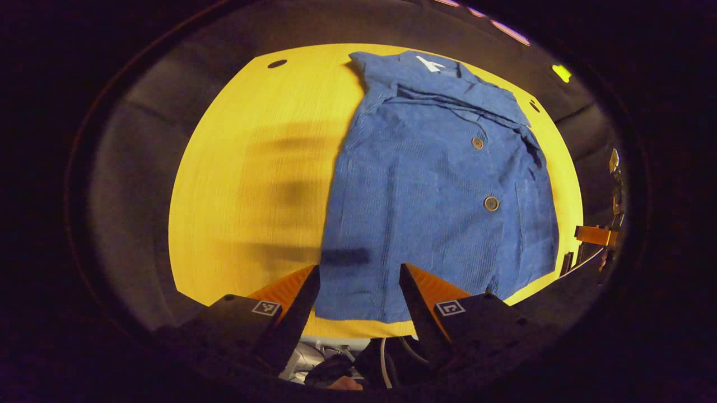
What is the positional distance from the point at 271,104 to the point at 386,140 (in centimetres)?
23.4

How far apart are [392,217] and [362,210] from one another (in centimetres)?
3.7

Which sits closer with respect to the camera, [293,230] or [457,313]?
[457,313]

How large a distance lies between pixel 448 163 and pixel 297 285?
0.25 metres

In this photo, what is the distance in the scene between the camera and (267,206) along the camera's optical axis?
221mm

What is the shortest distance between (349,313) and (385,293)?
0.05m

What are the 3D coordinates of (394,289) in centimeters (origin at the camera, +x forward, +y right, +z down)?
(18.9, 4.2, 11.3)

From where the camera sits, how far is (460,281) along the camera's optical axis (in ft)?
0.61

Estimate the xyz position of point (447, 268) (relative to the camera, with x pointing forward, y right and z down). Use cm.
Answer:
(19.1, 11.1, 9.0)

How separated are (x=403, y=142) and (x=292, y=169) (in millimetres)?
161

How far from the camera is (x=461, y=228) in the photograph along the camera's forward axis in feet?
0.67

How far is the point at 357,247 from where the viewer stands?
0.20m

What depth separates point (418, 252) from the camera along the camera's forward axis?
198 mm

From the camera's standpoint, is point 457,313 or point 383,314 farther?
point 383,314

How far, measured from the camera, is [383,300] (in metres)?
0.19

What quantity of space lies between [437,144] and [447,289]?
8.87 inches

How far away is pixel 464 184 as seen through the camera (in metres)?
0.22

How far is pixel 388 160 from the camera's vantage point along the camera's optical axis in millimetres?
226

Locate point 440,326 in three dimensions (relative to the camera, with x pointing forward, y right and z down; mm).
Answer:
(56, 36, 61)

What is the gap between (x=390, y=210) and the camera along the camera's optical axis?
0.21m
